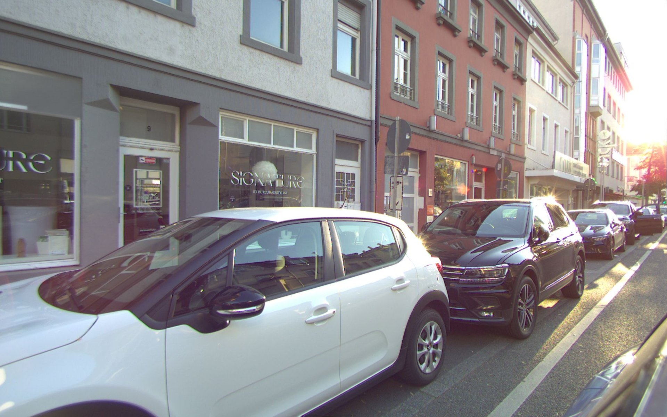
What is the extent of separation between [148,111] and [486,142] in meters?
12.4

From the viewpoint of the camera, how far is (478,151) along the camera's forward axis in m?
13.5

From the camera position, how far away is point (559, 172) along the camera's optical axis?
55.1ft

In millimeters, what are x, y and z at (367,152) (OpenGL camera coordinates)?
(1003, 1307, -8967)

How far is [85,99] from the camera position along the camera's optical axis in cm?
481

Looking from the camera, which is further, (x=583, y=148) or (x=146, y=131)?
(x=583, y=148)

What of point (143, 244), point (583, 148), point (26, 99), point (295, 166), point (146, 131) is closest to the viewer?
point (143, 244)

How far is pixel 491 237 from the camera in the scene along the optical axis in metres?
4.33

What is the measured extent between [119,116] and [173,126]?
104 centimetres

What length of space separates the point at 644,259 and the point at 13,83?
14.1 meters

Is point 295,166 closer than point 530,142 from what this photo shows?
Yes

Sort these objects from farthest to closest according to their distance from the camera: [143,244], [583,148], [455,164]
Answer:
1. [583,148]
2. [455,164]
3. [143,244]

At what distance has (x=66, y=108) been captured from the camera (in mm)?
4785

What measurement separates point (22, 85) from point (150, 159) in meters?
1.91

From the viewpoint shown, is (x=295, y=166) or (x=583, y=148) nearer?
(x=295, y=166)

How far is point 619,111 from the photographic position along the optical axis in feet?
123

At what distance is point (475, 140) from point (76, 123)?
12.3m

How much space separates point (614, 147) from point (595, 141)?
971 cm

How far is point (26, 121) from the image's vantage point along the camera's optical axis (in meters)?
7.14

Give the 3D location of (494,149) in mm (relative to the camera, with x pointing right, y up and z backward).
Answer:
(6957, 2196, -14464)

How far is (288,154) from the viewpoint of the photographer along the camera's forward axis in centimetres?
920

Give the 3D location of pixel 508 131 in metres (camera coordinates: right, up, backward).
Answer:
(8.15, 3.17, -15.65)

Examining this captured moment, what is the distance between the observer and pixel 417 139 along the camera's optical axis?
415 inches
